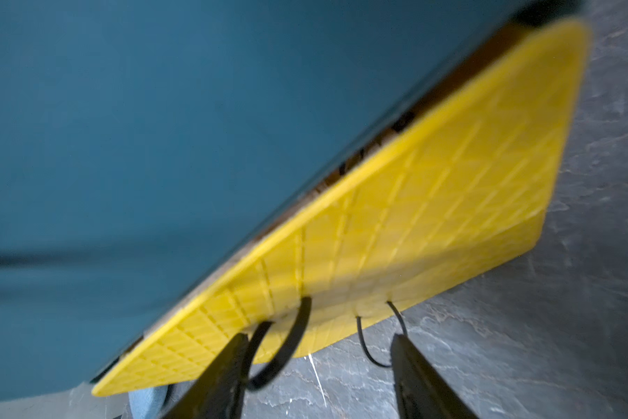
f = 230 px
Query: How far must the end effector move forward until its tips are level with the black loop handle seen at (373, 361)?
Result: approximately 0.040 m
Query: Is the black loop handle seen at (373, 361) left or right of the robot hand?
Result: right
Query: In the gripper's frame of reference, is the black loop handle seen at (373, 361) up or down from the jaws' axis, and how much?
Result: down: 0.074 m
